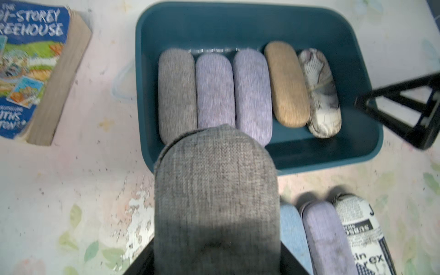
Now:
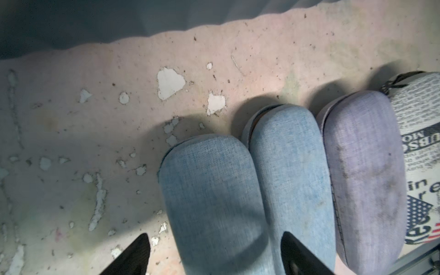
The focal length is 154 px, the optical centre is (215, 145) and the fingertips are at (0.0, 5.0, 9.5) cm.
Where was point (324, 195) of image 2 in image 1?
[303, 250]
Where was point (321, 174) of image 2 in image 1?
[301, 239]
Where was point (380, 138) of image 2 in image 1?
[328, 224]
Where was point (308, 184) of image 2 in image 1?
[294, 242]
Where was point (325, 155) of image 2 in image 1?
[304, 229]
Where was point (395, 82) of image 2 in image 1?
[338, 197]
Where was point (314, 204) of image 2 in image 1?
[298, 254]
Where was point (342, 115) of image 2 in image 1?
[309, 210]
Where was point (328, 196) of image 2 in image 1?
[306, 252]
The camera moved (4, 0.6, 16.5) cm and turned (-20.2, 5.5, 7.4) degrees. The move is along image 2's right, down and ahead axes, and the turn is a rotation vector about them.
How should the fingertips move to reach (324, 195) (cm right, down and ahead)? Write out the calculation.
Same point in image 1: (303, 250)
Lens distortion: small
Corrected for the turn = (303, 250) rotated by (20.2, -5.5, -7.4) degrees = (281, 172)
Parallax in x = 281 - 324 = -43 px
Pixels from centre = 281 - 215 = 66 px
Depth = (focal length * move right - pixels from centre * move ahead) / parallax = (154 * 4 - 66 * 16.5) / (-43) = (616 - 1089) / (-43) = -473 / (-43) = 11.0 cm
Right of the camera: about 7.8 cm
Down from the camera: about 3.3 cm
From the fingertips = (right, down, depth) - fingertips = (7.8, 3.3, 11.0) - (0.0, 5.0, 9.5) = (7.8, -1.7, 1.5) cm
Between the fingers? no
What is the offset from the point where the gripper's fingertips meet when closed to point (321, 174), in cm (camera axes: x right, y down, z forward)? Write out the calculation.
Same point in image 1: (301, 239)
Lens distortion: small
Corrected for the turn = (301, 239) rotated by (20.2, -5.5, -7.4) degrees = (280, 165)
Parallax in x = 280 - 321 = -41 px
Pixels from centre = 280 - 215 = 65 px
Depth = (focal length * move right - pixels from centre * move ahead) / parallax = (154 * 4 - 65 * 16.5) / (-41) = (616 - 1072.5) / (-41) = -456.5 / (-41) = 11.1 cm
Right of the camera: about 7.7 cm
Down from the camera: about 1.9 cm
From the fingertips = (right, down, depth) - fingertips = (7.7, 1.9, 11.1) - (0.0, 5.0, 9.5) = (7.7, -3.1, 1.6) cm
Between the fingers? no
